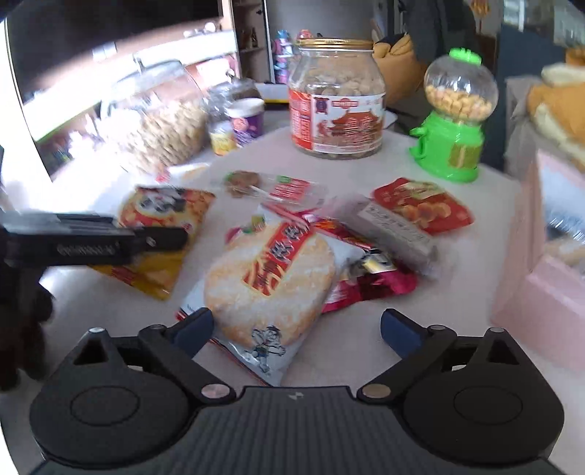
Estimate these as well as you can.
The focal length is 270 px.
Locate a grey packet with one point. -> column 391, row 227
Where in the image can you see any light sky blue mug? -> I can't spot any light sky blue mug.
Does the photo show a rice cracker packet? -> Yes
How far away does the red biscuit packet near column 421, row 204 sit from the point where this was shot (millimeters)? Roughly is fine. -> Approximately 208 mm
